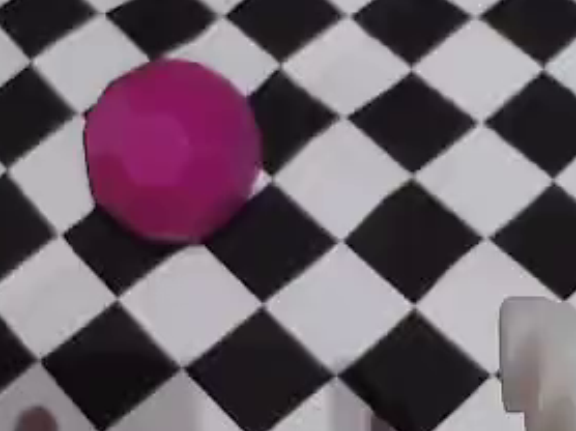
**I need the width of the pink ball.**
Around 3.2 cm across.

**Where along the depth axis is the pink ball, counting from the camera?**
Looks like 19.8 cm.

